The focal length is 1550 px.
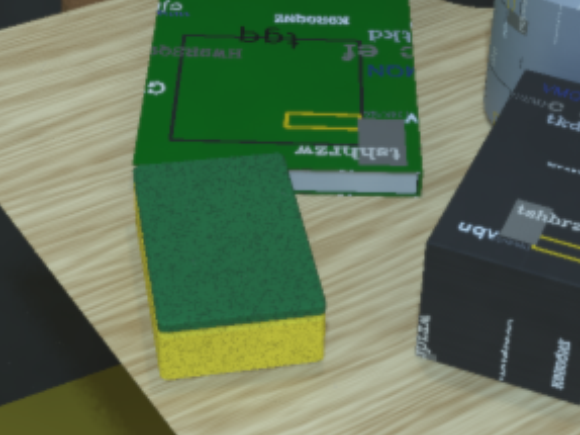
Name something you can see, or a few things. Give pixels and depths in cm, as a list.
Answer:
- box (544,235): 60.3 cm
- sponge (227,266): 63.2 cm
- book (285,69): 77.3 cm

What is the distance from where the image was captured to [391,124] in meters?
0.739

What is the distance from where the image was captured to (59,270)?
26.67 inches

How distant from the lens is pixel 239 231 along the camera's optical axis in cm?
64.9

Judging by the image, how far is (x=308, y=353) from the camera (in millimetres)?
629

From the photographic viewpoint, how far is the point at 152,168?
2.232ft

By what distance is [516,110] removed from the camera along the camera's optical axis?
0.669 m

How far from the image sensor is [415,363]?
636mm

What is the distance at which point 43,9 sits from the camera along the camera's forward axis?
1242 millimetres

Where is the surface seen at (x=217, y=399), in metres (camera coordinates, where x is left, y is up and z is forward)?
(0.028, -0.072, 0.619)
